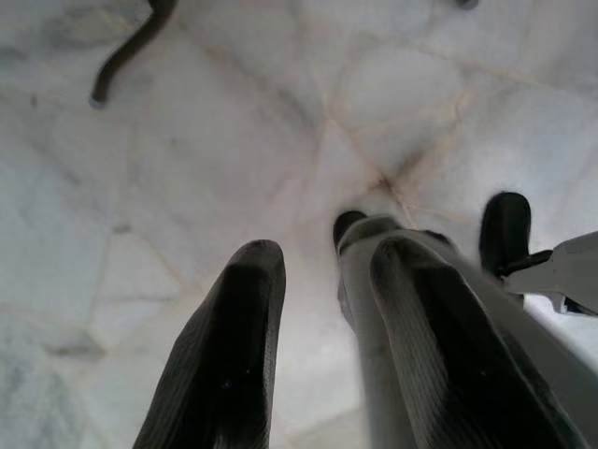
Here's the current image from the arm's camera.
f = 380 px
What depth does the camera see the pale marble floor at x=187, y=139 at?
~63.6 cm

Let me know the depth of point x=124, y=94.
~63.4 cm

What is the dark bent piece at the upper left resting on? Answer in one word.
Floor

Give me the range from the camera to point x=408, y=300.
~7.5 cm

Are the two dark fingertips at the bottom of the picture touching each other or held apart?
They are held apart.

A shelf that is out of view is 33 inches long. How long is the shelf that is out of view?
The shelf is 33 inches long.

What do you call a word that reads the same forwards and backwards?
It is called a palindrome.

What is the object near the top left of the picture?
It is a dark, thin, bent rod with a rounded end.

